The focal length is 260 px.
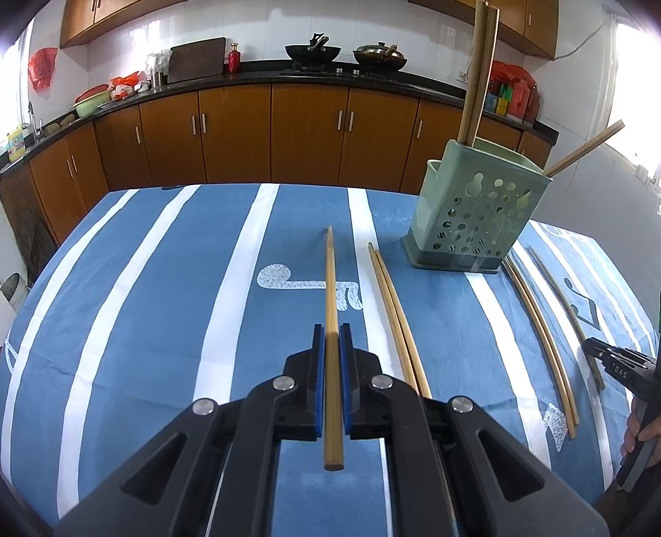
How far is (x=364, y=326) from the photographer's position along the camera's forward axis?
0.21m

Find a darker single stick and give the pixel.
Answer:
(565, 306)

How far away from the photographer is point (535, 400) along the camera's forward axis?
6.37 inches

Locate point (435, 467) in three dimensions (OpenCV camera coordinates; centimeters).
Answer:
(2.4, 4.6, 4.3)

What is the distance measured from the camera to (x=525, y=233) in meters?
0.39

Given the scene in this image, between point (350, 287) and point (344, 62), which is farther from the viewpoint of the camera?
point (344, 62)

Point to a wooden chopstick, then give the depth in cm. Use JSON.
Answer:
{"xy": [331, 331], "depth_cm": 12.2}

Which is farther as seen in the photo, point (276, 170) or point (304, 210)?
point (276, 170)

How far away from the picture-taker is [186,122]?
1049 millimetres

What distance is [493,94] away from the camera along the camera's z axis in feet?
4.44

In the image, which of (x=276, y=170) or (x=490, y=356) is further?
(x=276, y=170)

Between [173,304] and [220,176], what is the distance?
1.33m

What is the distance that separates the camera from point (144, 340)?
176 millimetres

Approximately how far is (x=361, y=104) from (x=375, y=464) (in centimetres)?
137.4

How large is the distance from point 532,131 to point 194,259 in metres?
2.02

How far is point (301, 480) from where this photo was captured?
122 millimetres

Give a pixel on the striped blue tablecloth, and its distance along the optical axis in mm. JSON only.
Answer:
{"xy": [164, 310], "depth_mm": 201}

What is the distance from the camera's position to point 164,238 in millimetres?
271

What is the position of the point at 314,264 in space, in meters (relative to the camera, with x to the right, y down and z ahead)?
(-0.016, -0.004, 0.264)

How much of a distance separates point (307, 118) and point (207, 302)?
4.000 feet

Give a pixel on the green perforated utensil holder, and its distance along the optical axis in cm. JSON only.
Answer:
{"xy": [476, 222], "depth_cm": 23.3}
